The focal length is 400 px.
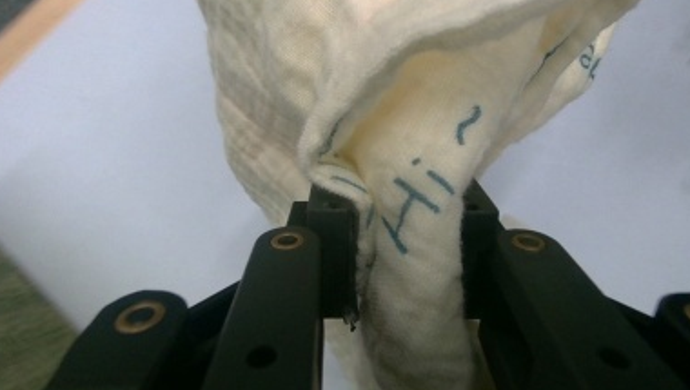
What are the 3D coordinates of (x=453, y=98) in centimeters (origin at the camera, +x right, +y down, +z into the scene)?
(2.1, -1.9, 7.7)

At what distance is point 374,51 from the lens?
3.01 inches

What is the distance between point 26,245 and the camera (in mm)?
259

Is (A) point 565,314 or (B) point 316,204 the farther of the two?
(B) point 316,204

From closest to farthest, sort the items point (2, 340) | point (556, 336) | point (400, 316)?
point (556, 336)
point (400, 316)
point (2, 340)

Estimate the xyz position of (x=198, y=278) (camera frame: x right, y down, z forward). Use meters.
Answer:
(-0.092, 0.053, 0.252)

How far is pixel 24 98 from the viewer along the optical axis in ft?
0.887

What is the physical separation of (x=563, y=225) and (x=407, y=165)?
0.684 feet

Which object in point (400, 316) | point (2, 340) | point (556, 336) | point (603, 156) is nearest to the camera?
point (556, 336)

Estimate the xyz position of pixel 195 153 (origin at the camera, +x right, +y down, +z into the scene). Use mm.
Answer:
(-98, -27, 261)

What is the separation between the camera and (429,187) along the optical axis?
0.078 m

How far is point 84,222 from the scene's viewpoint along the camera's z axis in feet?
0.852

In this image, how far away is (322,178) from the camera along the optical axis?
0.089 metres

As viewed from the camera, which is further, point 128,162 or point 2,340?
point 128,162

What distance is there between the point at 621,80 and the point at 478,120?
9.58 inches

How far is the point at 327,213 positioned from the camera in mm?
83

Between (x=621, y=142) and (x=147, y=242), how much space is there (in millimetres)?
313

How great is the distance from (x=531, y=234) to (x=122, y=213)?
0.255 metres

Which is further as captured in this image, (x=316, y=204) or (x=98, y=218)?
(x=98, y=218)

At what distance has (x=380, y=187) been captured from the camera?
0.276 ft

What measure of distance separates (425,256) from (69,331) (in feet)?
0.839

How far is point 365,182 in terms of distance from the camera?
0.287 ft

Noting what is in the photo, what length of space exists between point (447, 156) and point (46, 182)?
28.5 cm
